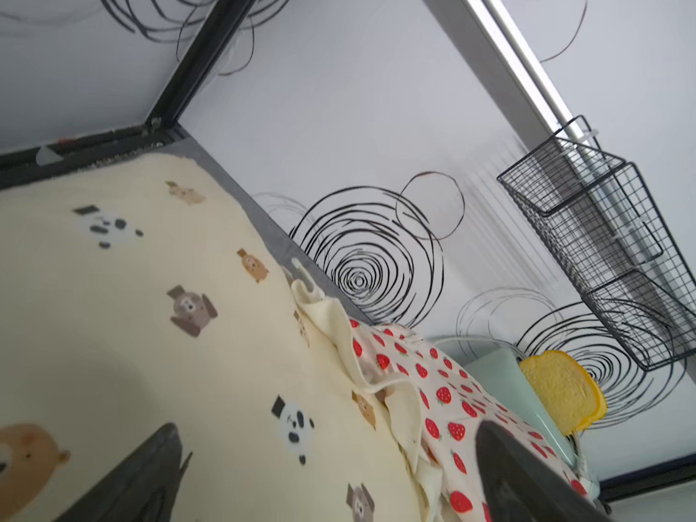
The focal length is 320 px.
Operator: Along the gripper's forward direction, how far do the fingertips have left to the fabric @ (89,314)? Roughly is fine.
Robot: about 2 in
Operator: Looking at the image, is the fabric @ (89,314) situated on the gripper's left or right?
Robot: left
